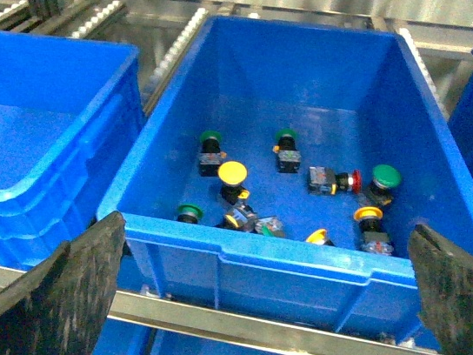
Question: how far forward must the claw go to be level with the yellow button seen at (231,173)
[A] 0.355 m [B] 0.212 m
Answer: A

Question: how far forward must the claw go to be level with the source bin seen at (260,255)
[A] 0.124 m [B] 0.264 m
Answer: A

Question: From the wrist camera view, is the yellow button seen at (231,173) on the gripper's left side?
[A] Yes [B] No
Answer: A

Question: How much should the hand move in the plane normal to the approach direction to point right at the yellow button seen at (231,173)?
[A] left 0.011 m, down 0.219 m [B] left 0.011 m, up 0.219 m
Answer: A

